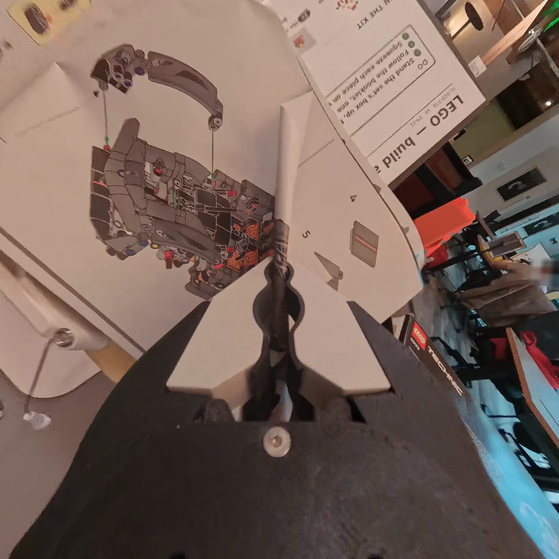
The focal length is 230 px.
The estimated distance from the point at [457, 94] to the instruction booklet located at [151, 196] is 21 cm.
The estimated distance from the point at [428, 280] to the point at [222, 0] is 392 cm.
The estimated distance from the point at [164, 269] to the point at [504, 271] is 405 cm.
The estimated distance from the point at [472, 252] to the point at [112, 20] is 416 cm.
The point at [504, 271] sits 296 cm from the camera.
